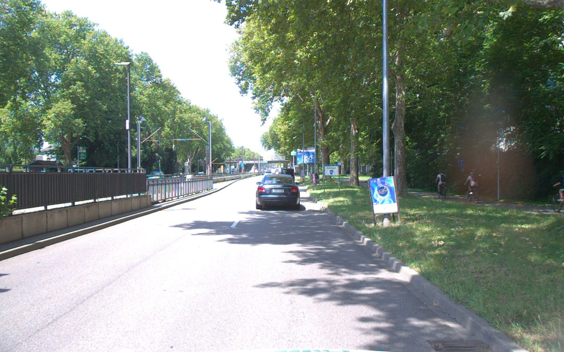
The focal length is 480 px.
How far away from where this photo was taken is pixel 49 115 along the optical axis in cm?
5874

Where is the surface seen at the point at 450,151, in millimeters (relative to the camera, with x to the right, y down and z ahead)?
(13083, -1789, 36795)

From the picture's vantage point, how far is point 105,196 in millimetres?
15248

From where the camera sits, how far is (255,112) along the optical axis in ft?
175

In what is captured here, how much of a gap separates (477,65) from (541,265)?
2733 cm

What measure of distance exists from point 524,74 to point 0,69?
40493 mm

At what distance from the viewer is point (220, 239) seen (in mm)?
10373

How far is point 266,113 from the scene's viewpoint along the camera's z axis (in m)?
52.7

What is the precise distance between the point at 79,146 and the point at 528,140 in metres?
60.4

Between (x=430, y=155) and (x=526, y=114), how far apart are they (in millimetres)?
16879

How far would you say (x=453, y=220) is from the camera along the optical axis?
450 inches

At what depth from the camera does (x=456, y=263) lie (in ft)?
22.5

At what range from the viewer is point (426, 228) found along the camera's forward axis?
10.0m

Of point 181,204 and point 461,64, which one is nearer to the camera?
point 181,204

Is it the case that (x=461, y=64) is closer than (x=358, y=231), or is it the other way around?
(x=358, y=231)

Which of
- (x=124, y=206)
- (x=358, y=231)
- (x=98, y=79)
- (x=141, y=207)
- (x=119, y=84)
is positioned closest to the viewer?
(x=358, y=231)

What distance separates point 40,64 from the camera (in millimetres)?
43378

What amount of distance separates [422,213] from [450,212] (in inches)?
34.7

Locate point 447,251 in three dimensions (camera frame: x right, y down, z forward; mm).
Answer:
(2607, 1142, 7497)

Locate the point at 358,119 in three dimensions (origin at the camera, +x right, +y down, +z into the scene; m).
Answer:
(5.02, -3.59, 31.33)

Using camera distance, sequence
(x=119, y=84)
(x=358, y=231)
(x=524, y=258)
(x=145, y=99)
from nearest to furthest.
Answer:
(x=524, y=258), (x=358, y=231), (x=119, y=84), (x=145, y=99)

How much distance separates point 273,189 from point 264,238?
26.3ft

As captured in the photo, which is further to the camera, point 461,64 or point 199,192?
point 461,64
